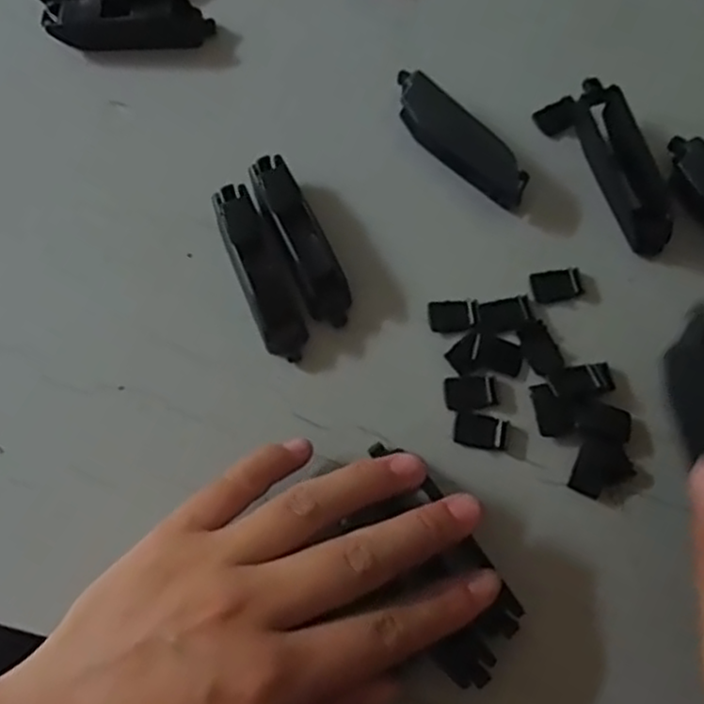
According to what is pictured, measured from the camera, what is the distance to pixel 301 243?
28.7 cm

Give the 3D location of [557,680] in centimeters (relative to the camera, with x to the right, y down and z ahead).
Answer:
(7.1, 11.4, 26.8)

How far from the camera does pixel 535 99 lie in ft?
1.063

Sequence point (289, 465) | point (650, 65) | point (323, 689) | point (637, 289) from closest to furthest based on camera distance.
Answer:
point (323, 689), point (289, 465), point (637, 289), point (650, 65)

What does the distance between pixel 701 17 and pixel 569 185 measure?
0.112 metres

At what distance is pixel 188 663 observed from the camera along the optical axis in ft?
0.726

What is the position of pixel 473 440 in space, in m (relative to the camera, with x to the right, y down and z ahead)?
(0.046, 0.033, 0.284)

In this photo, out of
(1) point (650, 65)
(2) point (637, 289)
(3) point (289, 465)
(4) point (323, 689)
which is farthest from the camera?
(1) point (650, 65)

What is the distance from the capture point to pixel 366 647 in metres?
0.227

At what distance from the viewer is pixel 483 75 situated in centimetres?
32.7

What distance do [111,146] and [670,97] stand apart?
0.817 ft

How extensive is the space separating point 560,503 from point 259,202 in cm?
16.5

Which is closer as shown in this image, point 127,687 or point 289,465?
point 127,687

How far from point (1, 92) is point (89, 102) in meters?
0.039

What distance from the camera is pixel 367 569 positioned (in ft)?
0.753

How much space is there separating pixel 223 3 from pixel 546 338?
0.701 feet

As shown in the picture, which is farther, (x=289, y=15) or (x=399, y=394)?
(x=289, y=15)

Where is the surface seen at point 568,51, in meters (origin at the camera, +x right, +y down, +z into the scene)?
(0.099, -0.138, 0.333)

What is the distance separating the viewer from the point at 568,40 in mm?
334

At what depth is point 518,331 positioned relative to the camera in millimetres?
296

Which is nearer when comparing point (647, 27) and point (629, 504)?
point (629, 504)

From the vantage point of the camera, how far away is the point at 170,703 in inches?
8.58

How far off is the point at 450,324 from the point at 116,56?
19.7 cm
